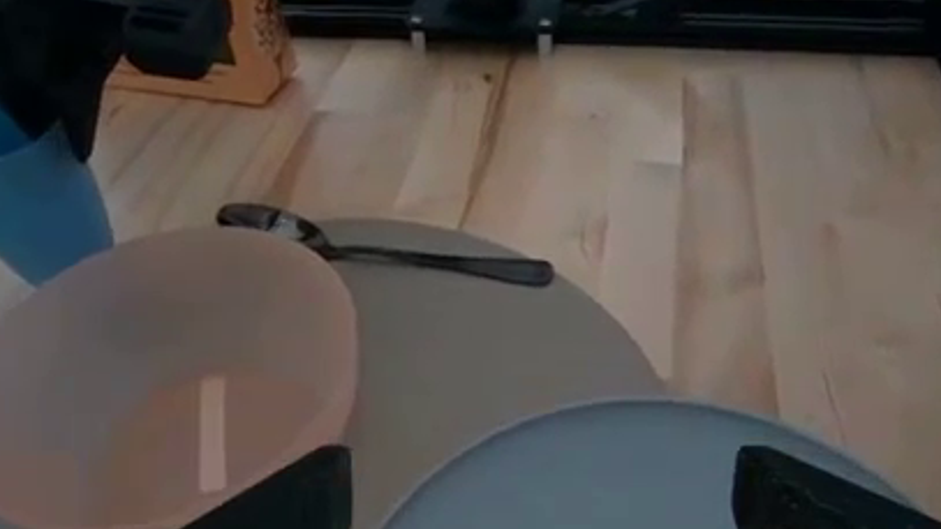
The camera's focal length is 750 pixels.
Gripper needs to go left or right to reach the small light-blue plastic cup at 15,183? Left.
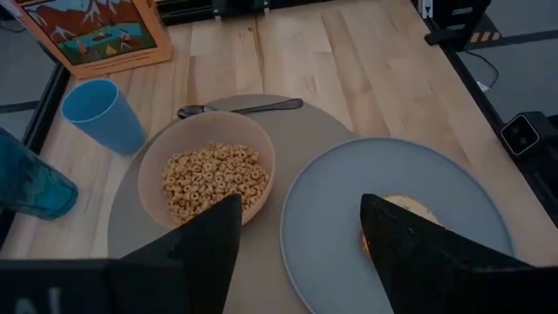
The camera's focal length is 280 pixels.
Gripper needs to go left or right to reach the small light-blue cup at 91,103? Left.
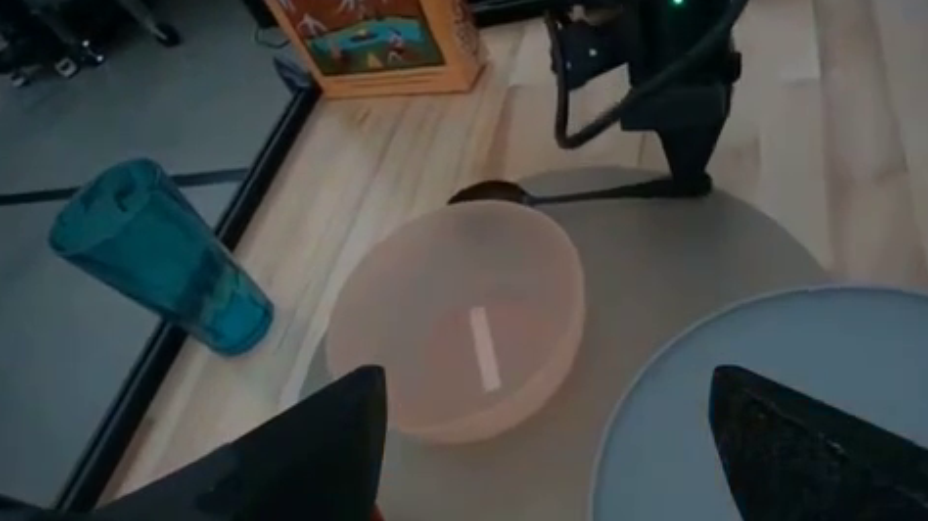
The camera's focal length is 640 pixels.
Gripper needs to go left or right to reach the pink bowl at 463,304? Left.
